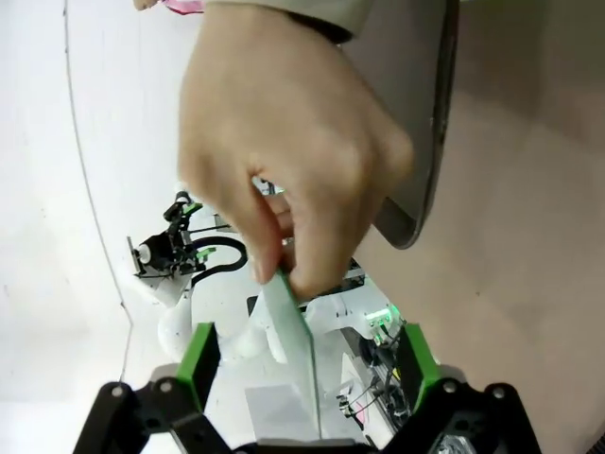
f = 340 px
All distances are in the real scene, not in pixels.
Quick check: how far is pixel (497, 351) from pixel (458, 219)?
20.7 centimetres

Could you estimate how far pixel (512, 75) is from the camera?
31.4 centimetres

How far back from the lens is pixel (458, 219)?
47.7 centimetres

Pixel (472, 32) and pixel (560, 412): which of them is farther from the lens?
pixel (472, 32)

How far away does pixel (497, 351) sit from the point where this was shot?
41.4 centimetres

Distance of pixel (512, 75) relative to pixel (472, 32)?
9.3 centimetres

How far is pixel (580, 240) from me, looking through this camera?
26.9 centimetres

